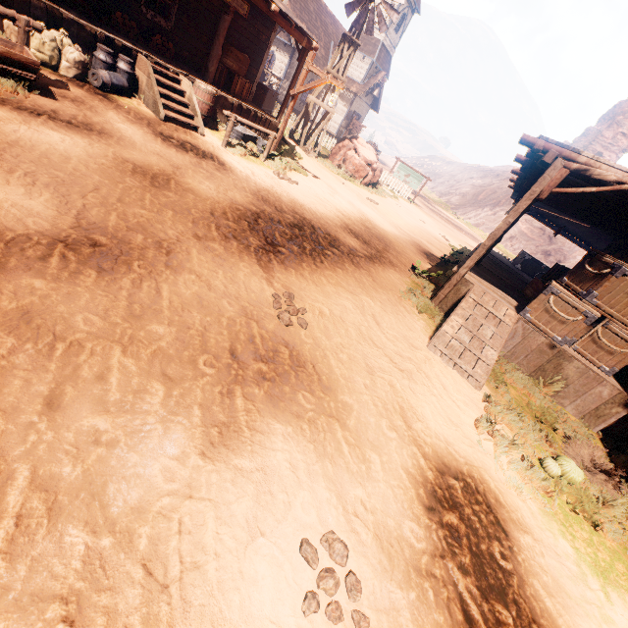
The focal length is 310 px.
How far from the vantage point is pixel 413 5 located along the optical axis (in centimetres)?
2922

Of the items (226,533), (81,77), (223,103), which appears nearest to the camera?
(226,533)

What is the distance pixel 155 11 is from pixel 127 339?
11.8 meters

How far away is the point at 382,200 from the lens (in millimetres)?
18000

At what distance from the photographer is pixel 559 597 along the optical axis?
279cm

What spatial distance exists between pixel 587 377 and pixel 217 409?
7201 mm

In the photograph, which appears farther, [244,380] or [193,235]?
[193,235]

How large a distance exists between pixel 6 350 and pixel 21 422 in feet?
1.82

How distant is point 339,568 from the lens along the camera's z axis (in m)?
2.05

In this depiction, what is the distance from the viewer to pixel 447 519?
2801mm

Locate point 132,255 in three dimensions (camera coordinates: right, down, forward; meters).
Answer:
(-1.98, -0.64, 3.43)

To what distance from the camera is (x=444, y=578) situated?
2.38 meters

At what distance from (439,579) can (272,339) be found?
2.50 metres

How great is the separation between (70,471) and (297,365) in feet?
6.76

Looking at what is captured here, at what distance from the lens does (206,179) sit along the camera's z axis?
641cm

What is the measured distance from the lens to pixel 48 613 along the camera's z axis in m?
1.35

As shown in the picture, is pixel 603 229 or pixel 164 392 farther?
pixel 603 229

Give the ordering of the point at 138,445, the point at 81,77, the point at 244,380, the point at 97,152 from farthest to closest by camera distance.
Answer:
the point at 81,77, the point at 97,152, the point at 244,380, the point at 138,445

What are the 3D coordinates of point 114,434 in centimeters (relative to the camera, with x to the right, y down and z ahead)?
(-127, 77, 200)

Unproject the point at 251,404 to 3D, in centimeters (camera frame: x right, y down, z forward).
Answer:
(-53, 78, 269)

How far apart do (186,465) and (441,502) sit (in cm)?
233

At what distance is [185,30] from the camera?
393 inches

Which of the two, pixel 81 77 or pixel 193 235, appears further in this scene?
pixel 81 77
